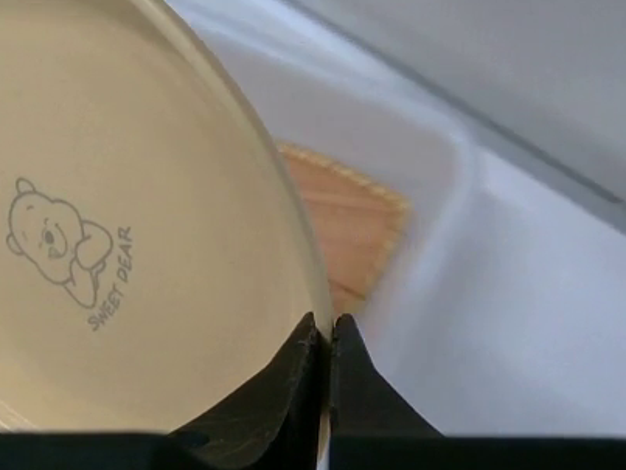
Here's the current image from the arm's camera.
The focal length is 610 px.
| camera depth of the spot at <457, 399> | 47.6 cm |
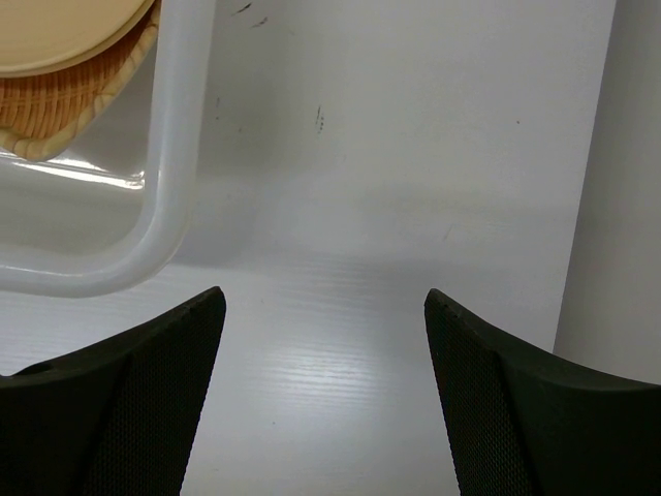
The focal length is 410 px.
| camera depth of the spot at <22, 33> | 20.1 cm |
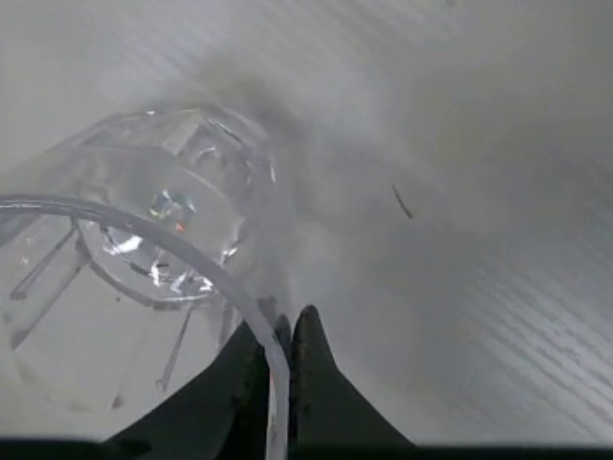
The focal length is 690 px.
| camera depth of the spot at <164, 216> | 21.0 cm |
